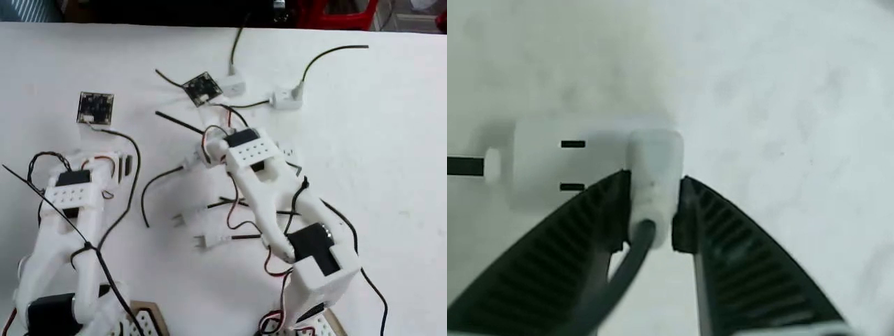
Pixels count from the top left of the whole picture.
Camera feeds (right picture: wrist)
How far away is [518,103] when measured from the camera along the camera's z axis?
165mm

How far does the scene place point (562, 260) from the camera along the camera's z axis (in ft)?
0.338

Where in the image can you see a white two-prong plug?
(654, 161)

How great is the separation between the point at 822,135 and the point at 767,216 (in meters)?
0.032

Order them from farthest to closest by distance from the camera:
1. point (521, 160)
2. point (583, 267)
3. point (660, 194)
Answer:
point (521, 160) > point (660, 194) > point (583, 267)

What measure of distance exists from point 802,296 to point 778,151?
8.0 cm

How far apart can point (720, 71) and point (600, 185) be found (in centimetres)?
6.1

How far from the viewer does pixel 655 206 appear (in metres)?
0.124

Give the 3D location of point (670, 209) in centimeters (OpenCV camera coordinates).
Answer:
(0.0, 1.0, 12.6)

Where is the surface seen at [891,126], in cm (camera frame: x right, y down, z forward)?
(7.4, -1.4, 16.8)

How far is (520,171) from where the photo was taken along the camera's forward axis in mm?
156

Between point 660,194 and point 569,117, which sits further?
point 569,117

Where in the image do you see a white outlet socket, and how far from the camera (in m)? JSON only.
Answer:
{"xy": [559, 163], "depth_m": 0.157}

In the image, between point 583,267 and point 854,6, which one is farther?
point 854,6

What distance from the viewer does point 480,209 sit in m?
0.164

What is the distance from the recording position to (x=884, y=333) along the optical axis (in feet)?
0.567

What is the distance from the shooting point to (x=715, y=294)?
0.310 ft

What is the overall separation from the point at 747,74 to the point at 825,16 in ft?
0.107

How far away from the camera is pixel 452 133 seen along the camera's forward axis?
16.4cm
